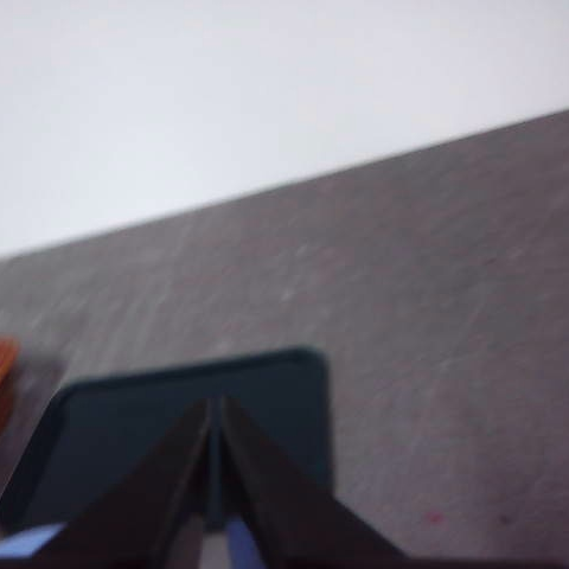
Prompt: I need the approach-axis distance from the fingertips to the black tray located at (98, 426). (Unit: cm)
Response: Roughly 29.2 centimeters.

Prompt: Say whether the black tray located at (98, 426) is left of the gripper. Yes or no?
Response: Yes.

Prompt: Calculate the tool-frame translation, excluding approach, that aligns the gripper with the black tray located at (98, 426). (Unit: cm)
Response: Left: 10.0 centimeters and down: 21.8 centimeters.

